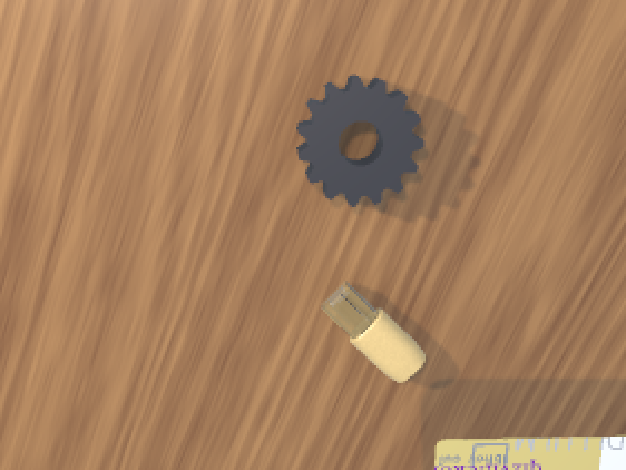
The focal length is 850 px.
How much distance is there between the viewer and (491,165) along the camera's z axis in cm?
28.3

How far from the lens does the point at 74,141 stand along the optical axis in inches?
10.78

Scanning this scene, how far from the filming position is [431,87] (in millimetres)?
276

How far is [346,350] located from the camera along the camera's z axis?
29.5 cm

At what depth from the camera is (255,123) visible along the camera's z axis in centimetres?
27.6

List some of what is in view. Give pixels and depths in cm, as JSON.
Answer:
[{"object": "plug", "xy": [375, 333], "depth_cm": 28.2}, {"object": "gear", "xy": [382, 154], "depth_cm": 26.6}]

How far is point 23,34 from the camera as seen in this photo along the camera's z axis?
266mm
